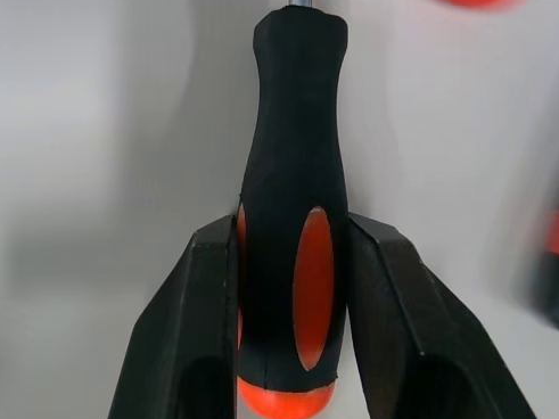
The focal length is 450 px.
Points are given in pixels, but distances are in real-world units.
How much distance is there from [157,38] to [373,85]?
0.050 meters

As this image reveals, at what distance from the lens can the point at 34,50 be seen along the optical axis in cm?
9.0

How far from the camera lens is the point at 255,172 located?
86 millimetres

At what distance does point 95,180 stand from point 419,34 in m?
0.082

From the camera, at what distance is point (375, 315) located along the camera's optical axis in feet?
0.238

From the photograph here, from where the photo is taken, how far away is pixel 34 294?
9.2 cm

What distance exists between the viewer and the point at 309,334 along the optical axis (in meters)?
0.084

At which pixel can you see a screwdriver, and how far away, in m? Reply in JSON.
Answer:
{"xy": [293, 195], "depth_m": 0.082}

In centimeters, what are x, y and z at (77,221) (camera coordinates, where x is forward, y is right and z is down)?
(9.4, -4.3, 0.3)

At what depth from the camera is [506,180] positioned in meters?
0.116

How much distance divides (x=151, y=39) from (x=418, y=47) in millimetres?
62

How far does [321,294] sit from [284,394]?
22 millimetres

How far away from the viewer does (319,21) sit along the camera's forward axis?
0.087 meters

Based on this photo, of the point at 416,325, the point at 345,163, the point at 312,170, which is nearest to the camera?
the point at 416,325

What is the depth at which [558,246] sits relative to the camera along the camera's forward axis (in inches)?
4.69

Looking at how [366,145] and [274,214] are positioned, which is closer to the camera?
[274,214]

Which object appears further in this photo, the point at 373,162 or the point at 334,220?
the point at 373,162

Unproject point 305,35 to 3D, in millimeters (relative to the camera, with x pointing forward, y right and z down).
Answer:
(87, 5, -34)
